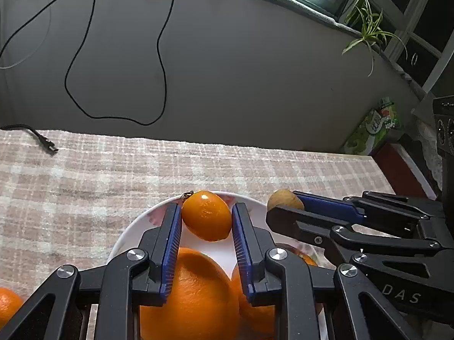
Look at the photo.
one word, left or right: which side of the white floral plate seen at (x=135, y=232) is the brown fruit seen at (x=282, y=199) on in the picture? Answer in JSON.

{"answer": "right"}

Looking at this image, is the white floral plate seen at (x=135, y=232) placed to the right or the left of the small orange mandarin? Answer in JSON.

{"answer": "left"}

Is the small orange mandarin narrow enough to fit between the fingers when they open to 1 cm? Answer in JSON.

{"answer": false}

